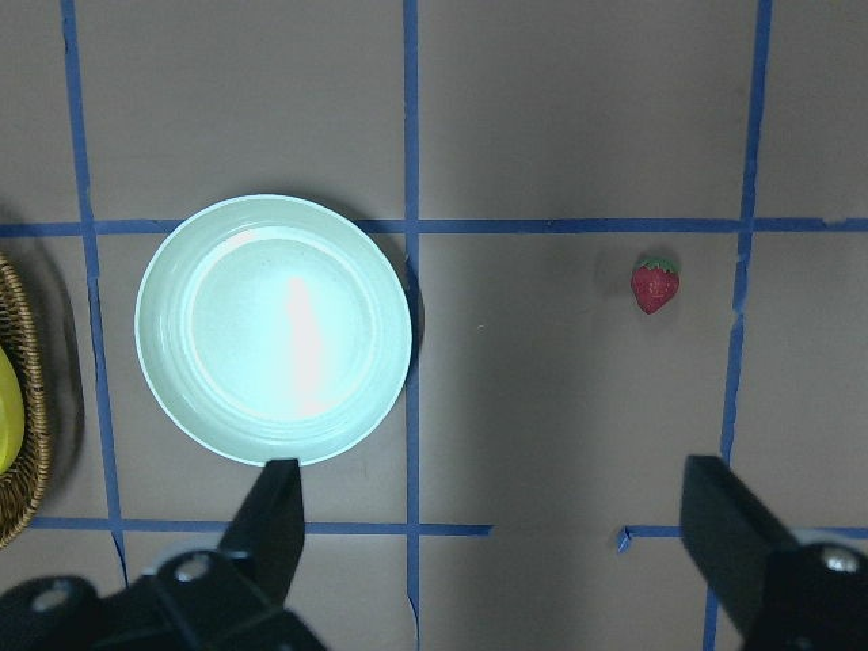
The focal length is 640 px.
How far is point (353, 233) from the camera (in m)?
0.441
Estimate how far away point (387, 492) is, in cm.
49.6
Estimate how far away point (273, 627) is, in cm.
8.0
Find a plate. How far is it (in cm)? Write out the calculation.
Position in the image: (273, 315)
Endpoints: (134, 330), (410, 330)
Size in pixels = 410 − 134 = 276 px
Physical size ≈ 19.7 cm
Distance = focal length × physical size ÷ size in pixels = 640 × 19.7 ÷ 276 = 45.7 cm
